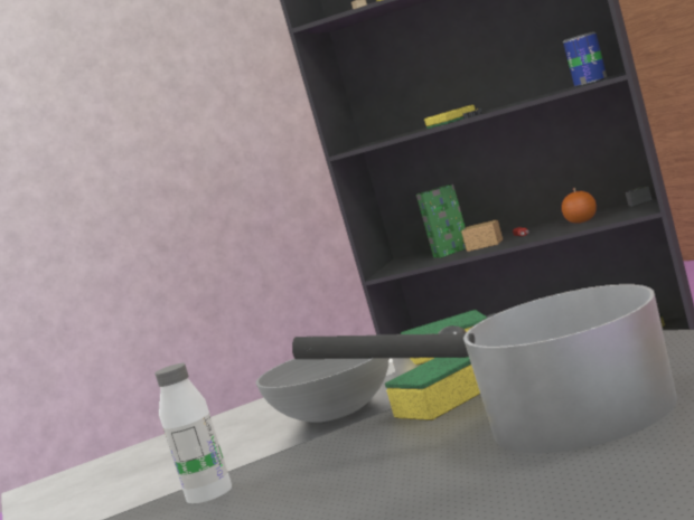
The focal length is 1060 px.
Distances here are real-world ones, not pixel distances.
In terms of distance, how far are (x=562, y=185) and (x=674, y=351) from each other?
5.347 feet

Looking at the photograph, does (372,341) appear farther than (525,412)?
Yes

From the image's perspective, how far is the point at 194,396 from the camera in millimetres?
1015

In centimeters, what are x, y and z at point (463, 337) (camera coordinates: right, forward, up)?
(10.6, 95.8, -7.0)

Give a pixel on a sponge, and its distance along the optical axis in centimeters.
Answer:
(432, 388), 106.1 centimeters

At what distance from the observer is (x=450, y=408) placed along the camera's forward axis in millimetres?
1073

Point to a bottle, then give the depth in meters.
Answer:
[190, 436], 1.007 meters

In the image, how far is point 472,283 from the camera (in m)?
2.766

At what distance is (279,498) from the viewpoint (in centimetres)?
96.3

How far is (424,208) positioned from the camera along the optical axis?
8.479ft

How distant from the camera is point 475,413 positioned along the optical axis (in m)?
1.044

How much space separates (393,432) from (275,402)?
0.154 metres

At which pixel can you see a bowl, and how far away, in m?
(324, 391), 1.121 m

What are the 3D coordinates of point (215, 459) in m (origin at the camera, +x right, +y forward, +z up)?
(-0.126, 1.019, -0.190)

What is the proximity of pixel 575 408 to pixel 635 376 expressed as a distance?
56 millimetres

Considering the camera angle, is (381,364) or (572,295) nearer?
(572,295)

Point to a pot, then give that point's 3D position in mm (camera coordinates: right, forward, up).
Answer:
(549, 376), at (164, 860, -94)

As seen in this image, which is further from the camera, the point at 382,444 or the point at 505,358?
the point at 382,444

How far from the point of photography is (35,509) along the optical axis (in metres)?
1.157

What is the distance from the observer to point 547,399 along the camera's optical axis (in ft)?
2.838

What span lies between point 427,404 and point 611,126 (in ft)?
5.552
